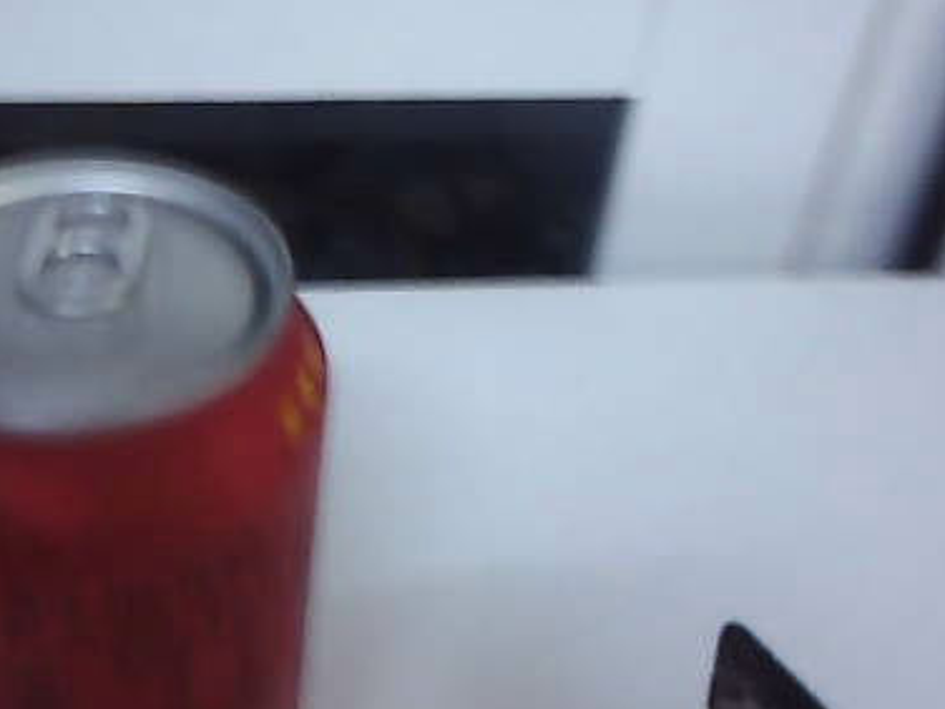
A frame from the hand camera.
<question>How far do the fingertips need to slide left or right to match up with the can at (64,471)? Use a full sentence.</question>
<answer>The TCP must translate sideways to align with the can at (64,471), by 0.023 metres left.</answer>
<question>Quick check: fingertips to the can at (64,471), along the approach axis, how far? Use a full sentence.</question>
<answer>In the pointing direction, the distance still to close between the jaws and the can at (64,471) is 0.022 metres.</answer>
